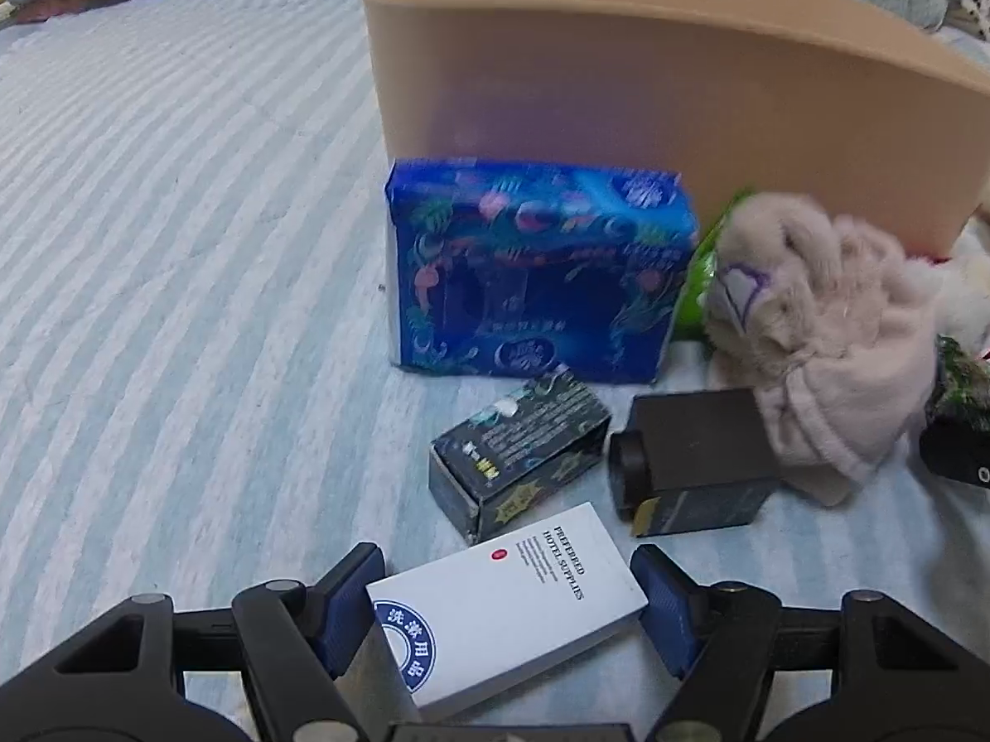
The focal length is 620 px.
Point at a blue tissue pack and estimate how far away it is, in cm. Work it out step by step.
Position in the image: (519, 267)
Edge pixels: (389, 262), (684, 278)
Size in pixels = sqrt((684 - 389)^2 + (278 - 262)^2) = 295 px
Physical size ≈ 8.7 cm
Distance = focal length * physical size / size in pixels = 620 * 8.7 / 295 = 18.3 cm
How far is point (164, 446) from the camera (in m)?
0.179
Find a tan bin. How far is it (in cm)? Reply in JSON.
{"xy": [583, 55], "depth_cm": 15.7}
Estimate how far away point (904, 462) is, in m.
0.197
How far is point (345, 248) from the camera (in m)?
0.246
